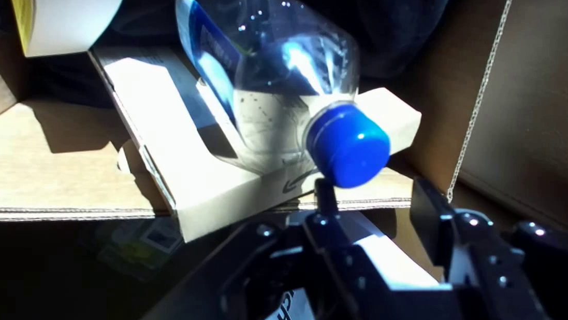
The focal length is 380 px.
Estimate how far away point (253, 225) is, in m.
0.119
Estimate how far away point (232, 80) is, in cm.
17.7
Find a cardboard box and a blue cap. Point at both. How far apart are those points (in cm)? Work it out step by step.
Cardboard box: at (48, 142), depth ≈ 26.2 cm
Blue cap: at (348, 142), depth ≈ 14.3 cm
Gap across the image ≈ 19.3 cm
Depth gap = 26.2 - 14.3 = 11.9 cm
Total distance = √(gap across the image² + depth gap²) = √(19.3² + 11.9²) = 22.7 cm
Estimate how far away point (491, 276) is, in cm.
9.1
